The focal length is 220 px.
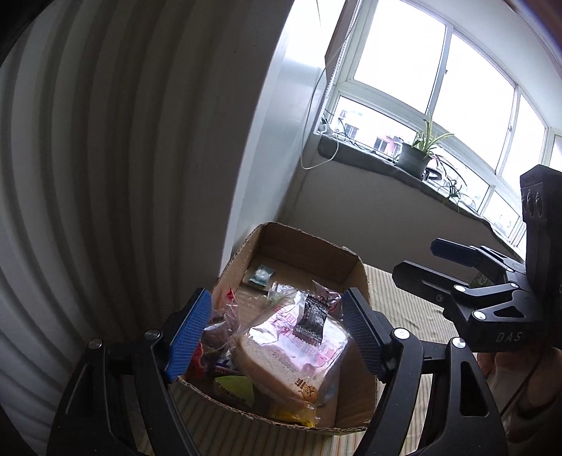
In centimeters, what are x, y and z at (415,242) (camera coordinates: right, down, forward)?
(58.2, 3.7, 77.8)

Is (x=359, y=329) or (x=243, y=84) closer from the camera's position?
(x=359, y=329)

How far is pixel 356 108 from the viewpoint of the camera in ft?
4.098

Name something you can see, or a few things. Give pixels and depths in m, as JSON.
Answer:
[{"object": "cardboard box", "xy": [355, 266], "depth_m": 0.320}, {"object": "small black snack packet", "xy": [313, 321], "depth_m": 0.189}, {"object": "green packet", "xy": [261, 274], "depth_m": 0.299}]

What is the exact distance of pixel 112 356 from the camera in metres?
0.054

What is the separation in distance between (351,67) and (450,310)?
1.581 meters

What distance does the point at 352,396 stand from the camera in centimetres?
15.8

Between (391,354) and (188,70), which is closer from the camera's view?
(391,354)

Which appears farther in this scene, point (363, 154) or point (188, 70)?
point (363, 154)

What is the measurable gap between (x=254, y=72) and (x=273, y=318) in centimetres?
19.4

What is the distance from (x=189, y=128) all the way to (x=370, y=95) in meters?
1.502

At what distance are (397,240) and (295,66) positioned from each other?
2.635 ft

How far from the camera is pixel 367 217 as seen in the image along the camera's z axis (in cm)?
78.7

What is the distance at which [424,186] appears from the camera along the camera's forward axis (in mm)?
677

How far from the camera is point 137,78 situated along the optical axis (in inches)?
4.93

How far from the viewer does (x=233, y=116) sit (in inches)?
5.08

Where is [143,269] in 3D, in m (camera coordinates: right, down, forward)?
(-0.170, 0.047, 0.236)

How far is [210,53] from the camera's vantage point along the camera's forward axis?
10.8 cm
